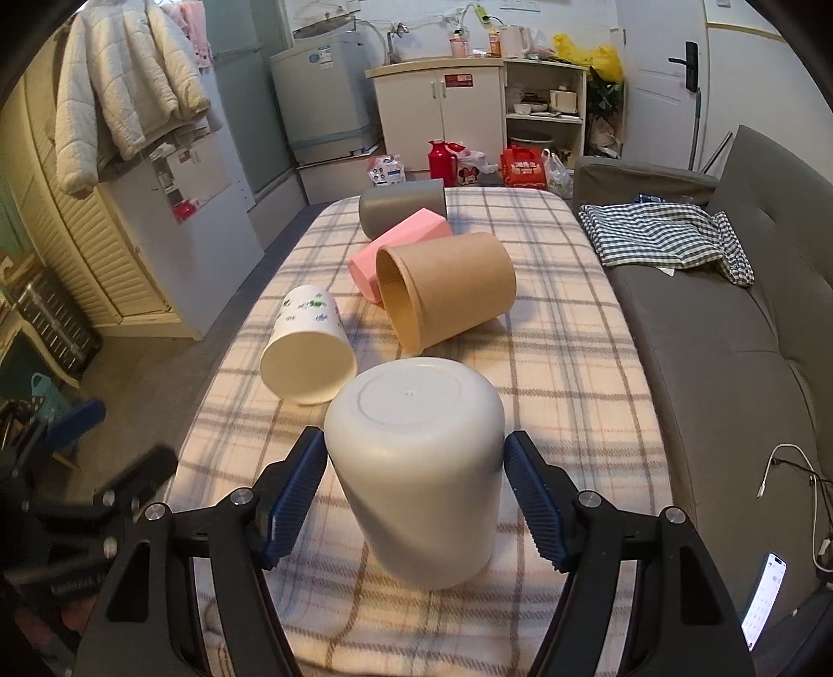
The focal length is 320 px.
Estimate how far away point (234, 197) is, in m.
1.188
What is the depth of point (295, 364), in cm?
21.8
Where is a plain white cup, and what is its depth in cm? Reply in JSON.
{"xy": [412, 431], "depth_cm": 9.5}
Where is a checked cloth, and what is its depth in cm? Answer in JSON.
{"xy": [559, 358], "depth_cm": 24.0}
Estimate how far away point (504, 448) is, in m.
0.110
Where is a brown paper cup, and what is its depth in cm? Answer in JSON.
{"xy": [443, 287], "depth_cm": 21.0}
